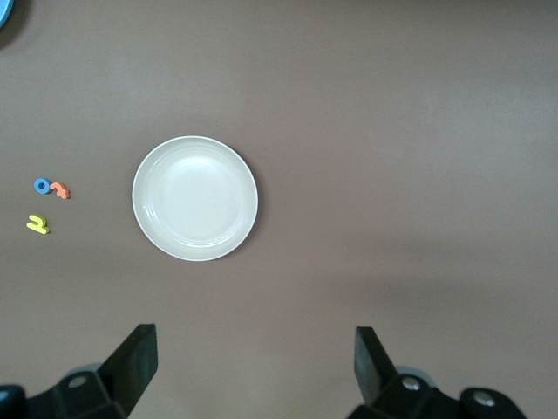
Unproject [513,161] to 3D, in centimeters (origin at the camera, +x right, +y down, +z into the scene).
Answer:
(37.0, -7.9, 53.2)

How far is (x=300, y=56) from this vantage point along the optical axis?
1.678ft

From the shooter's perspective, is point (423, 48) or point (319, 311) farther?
point (319, 311)

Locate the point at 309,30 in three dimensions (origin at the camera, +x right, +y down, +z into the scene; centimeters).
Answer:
(4.2, -27.2, 50.5)

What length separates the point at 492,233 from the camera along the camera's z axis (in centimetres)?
55.3

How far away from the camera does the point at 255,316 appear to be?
0.589 m

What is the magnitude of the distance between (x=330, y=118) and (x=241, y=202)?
0.639ft

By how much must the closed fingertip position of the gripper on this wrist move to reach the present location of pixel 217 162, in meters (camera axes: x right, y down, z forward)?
(-0.090, -0.136, 0.373)

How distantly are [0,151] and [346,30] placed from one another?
1.925 ft

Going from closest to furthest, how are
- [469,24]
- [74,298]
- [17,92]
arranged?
[469,24] < [17,92] < [74,298]

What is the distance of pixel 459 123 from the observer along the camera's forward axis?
0.524 m

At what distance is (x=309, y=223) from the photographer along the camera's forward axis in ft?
1.828

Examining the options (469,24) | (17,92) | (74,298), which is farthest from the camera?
(74,298)

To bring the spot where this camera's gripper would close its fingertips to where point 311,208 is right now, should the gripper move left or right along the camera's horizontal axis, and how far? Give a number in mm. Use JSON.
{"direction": "right", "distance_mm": 61}

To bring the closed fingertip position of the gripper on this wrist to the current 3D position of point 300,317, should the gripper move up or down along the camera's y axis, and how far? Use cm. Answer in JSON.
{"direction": "down", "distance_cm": 12.6}

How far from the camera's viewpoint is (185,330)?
0.597 meters

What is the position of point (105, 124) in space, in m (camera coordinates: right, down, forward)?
(-0.281, -0.138, 0.537)

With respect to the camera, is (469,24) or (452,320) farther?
(452,320)

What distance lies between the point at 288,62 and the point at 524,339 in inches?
24.28

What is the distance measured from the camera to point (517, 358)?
0.591m

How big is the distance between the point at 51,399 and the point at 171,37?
1.739 ft

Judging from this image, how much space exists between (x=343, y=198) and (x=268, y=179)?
125mm

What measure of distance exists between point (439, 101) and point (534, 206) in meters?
0.233

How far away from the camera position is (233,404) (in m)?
0.621

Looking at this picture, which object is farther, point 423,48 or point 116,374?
point 423,48

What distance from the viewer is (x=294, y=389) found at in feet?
2.011

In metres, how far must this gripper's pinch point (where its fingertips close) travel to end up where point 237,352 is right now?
0.484
